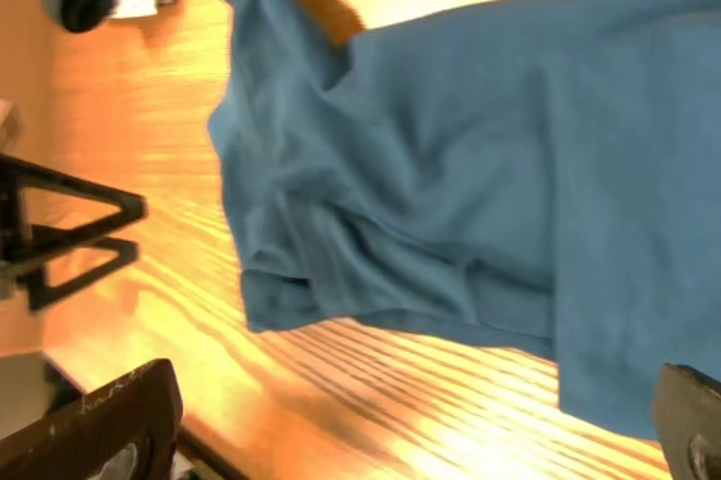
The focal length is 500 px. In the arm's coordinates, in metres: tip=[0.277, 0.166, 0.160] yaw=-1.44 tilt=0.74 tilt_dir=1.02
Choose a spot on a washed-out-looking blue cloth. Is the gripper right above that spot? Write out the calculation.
Washed-out-looking blue cloth: at (589, 177)
Where the gripper would land: (637, 281)
Gap right in the picture ≈ -0.024 m
Gap up in the picture ≈ 0.050 m
Picture right, in the arm's axes = (cos(yaw), sin(yaw)) = (cos(-1.44), sin(-1.44)) = (0.130, -0.991)
Picture up, in the arm's axes = (-sin(yaw), cos(yaw)) = (0.991, 0.130)
Move = gap right · picture right + gap up · picture up = -0.024 · (0.130, -0.991) + 0.050 · (0.991, 0.130) = (0.046, 0.030) m
Goal = tip + move = (0.277, 0.166) + (0.046, 0.030) = (0.323, 0.196) m
Length of the move = √(0.046² + 0.030²) = 0.055 m
Lined up (within 0.02 m)? 0.055 ≥ 0.02, so no
